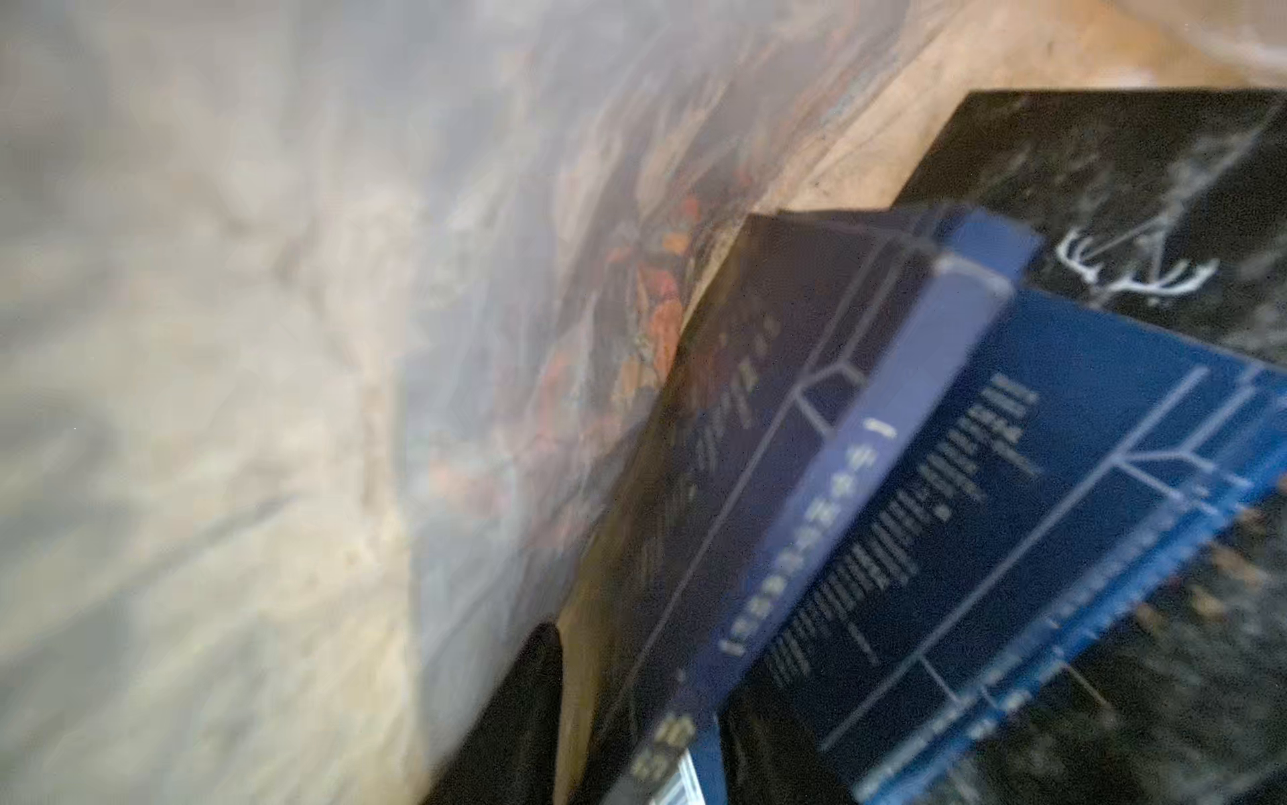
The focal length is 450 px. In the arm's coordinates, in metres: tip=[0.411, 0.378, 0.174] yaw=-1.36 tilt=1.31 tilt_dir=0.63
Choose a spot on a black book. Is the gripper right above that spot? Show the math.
Black book: at (1148, 175)
Going straight down, the gripper lands at: (806, 670)
Gap right in the picture ≈ 0.106 m
Gap up in the picture ≈ 0.087 m
Picture right, in the arm's axes = (cos(yaw), sin(yaw)) = (cos(-1.36), sin(-1.36)) = (0.209, -0.978)
Picture up, in the arm's axes = (-sin(yaw), cos(yaw)) = (0.978, 0.209)
Move = gap right × picture right + gap up × picture up = 0.106 × (0.209, -0.978) + 0.087 × (0.978, 0.209) = (0.107, -0.085) m
Target = tip + move = (0.411, 0.378) + (0.107, -0.085) = (0.518, 0.293) m
Distance to move = √(0.107² + (-0.085)²) = 0.137 m
Lined up (within 0.02 m)? 0.137 ≥ 0.02, so no
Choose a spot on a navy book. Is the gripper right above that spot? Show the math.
Navy book: at (976, 530)
Going straight down, the gripper lands at: (806, 670)
Gap right in the picture ≈ 0.050 m
Gap up in the picture ≈ 0.022 m
Picture right, in the arm's axes = (cos(yaw), sin(yaw)) = (cos(-1.36), sin(-1.36)) = (0.209, -0.978)
Picture up, in the arm's axes = (-sin(yaw), cos(yaw)) = (0.978, 0.209)
Move = gap right × picture right + gap up × picture up = 0.050 × (0.209, -0.978) + 0.022 × (0.978, 0.209) = (0.032, -0.044) m
Target = tip + move = (0.411, 0.378) + (0.032, -0.044) = (0.443, 0.334) m
Distance to move = √(0.032² + (-0.044)²) = 0.054 m
Lined up (within 0.02 m)? 0.054 ≥ 0.02, so no
